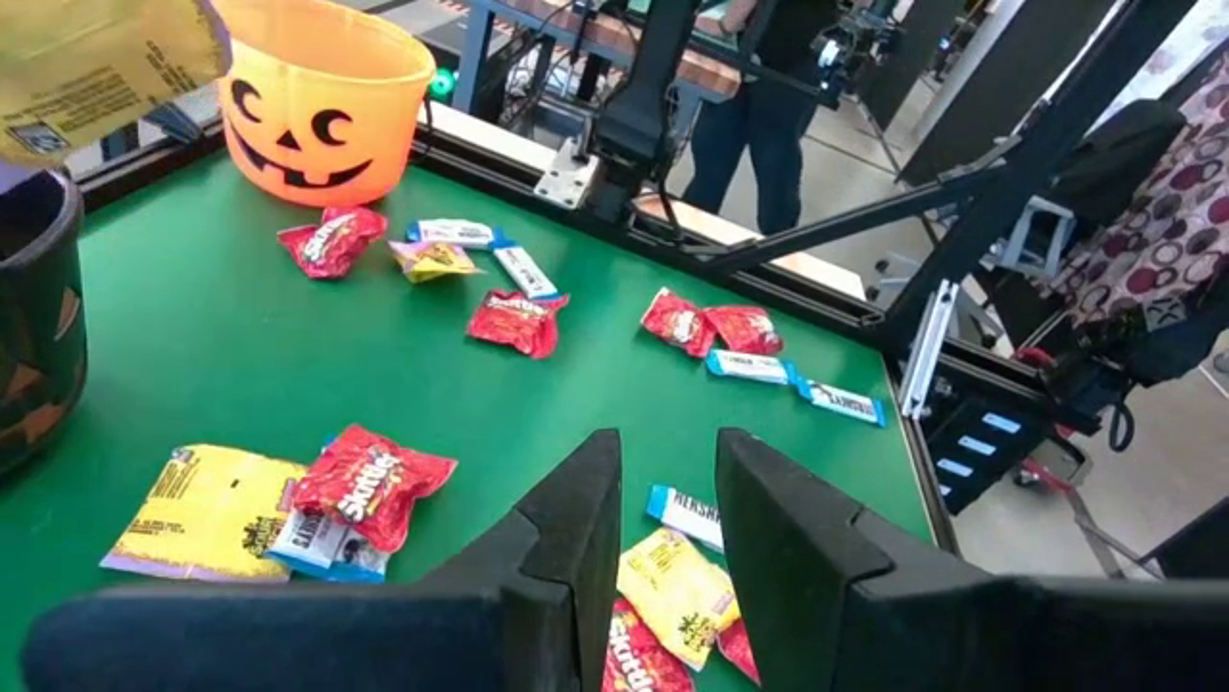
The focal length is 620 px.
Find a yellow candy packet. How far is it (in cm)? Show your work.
Position in the image: (429, 260)
Edges: (395, 261), (472, 264)
Size in pixels = √((472 − 395)² + (264 − 261)²) = 77 px
Real size ≈ 6.4 cm
Depth = focal length × real size / size in pixels = 620 × 6.4 / 77 = 51.5 cm
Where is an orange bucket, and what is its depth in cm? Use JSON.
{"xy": [321, 87], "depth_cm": 47.4}
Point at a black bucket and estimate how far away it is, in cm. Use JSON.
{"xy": [41, 204], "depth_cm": 31.3}
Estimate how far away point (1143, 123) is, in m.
2.398
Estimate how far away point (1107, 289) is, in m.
2.618
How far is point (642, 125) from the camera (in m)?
0.603
